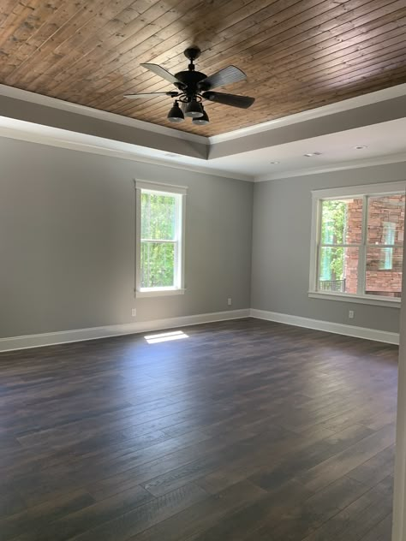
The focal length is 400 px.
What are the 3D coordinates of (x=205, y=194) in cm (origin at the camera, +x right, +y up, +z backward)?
(5, 134, -710)

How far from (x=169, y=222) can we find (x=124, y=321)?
5.95 feet

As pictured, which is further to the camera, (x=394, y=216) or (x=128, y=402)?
(x=394, y=216)

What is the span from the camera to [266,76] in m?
3.82

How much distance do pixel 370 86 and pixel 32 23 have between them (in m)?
3.13

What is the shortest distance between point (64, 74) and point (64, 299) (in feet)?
9.36

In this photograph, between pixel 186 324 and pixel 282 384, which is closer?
pixel 282 384

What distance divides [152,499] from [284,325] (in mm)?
5282

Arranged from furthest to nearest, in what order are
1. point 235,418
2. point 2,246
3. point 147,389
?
point 2,246 → point 147,389 → point 235,418

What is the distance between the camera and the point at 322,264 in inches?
272

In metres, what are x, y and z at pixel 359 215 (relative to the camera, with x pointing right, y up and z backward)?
(2.49, 0.88, -6.37)

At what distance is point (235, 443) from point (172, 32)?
3.06 meters

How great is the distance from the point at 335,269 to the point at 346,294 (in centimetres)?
48

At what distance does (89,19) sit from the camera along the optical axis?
9.48 ft

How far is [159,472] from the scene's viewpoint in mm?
2379

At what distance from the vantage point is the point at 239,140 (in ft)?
18.8

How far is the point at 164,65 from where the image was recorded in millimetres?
3635

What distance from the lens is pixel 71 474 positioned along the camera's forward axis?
235 cm

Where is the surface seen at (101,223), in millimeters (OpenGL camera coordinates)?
(-1467, 675, -5785)

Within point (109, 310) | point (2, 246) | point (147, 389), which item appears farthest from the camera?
point (109, 310)

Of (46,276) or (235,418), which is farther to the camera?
(46,276)

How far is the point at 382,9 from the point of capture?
2.71m

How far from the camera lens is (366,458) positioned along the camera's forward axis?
8.54 feet
